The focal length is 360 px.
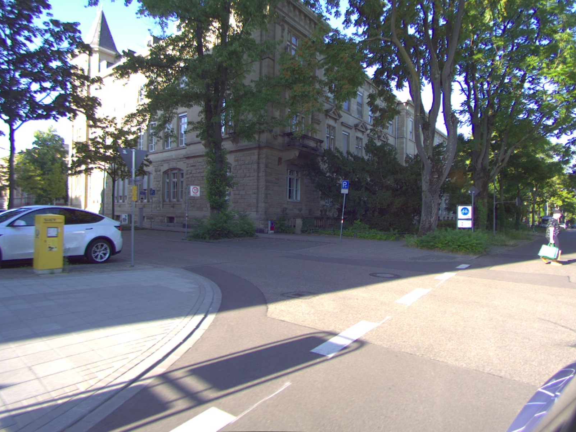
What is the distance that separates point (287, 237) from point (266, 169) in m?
6.05

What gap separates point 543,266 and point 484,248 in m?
4.26

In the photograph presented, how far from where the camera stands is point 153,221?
110ft

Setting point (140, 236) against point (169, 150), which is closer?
point (140, 236)

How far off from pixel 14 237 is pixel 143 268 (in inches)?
124

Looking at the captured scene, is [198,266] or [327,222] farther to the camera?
[327,222]

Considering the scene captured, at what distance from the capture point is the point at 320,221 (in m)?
27.6

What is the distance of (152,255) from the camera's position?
488 inches

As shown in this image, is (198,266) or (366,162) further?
(366,162)

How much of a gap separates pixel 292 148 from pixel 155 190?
41.1 feet

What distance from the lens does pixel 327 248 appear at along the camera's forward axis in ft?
52.6

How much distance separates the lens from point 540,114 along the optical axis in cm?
2452

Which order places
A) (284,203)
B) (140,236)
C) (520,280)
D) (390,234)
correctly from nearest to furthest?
(520,280) → (140,236) → (390,234) → (284,203)

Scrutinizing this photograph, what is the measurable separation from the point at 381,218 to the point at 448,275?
14.2 meters

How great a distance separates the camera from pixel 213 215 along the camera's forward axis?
19.4 m

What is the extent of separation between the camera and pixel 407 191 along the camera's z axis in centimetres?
2375

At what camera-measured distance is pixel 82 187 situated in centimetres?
4298

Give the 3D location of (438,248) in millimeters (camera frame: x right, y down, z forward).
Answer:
(7245, 1495, 17870)

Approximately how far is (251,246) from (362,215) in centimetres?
924

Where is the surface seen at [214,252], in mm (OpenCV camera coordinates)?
(-2857, 1335, 13625)

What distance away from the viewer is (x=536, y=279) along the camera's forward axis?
9194 mm

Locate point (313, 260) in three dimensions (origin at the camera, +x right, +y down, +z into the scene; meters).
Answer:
(0.80, 1.40, 11.74)

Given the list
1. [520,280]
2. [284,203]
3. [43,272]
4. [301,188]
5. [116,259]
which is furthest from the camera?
[301,188]
